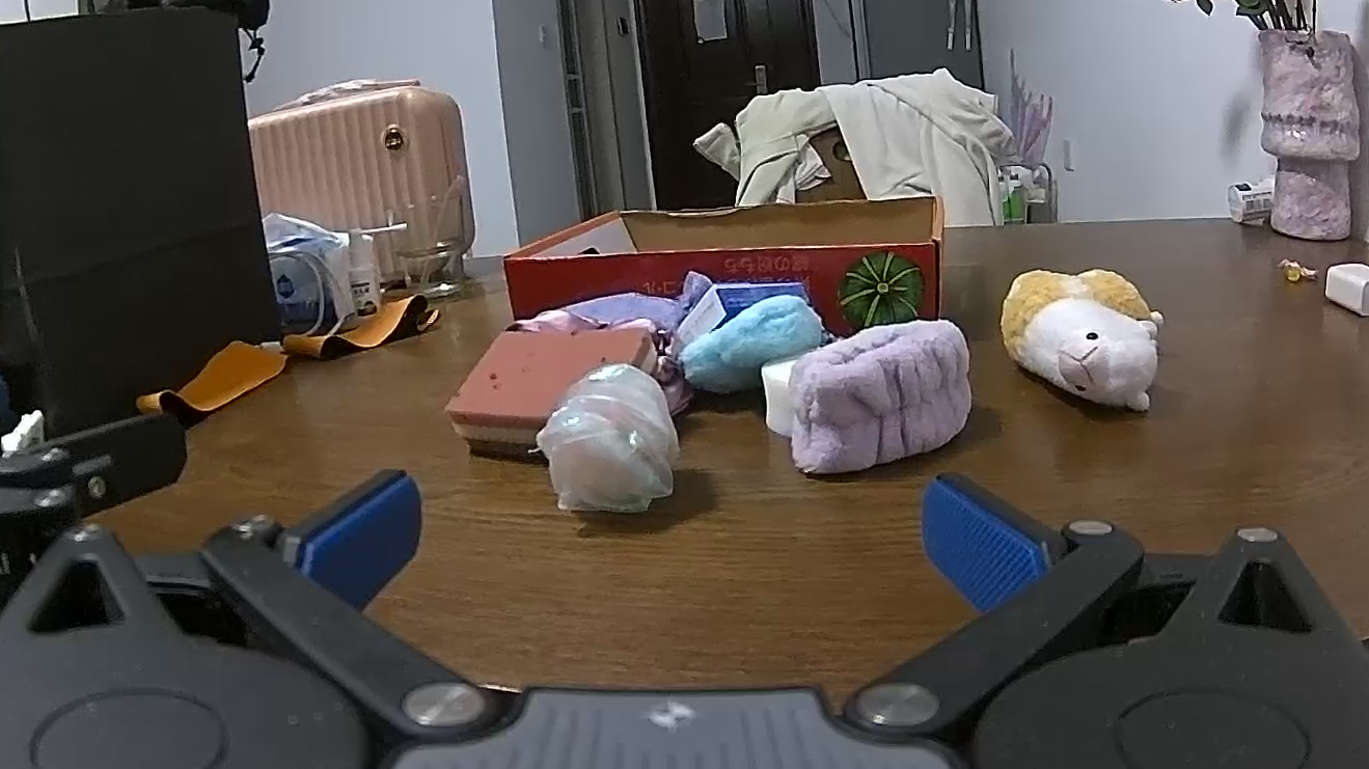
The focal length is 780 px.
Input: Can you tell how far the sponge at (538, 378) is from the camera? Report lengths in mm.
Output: 402 millimetres
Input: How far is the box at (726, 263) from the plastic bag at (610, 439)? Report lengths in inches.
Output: 9.1 inches
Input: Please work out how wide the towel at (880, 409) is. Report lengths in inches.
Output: 2.5 inches
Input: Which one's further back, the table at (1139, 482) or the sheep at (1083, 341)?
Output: The sheep
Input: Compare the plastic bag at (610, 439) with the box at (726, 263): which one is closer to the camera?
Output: The plastic bag
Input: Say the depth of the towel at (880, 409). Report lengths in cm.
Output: 33.6 centimetres
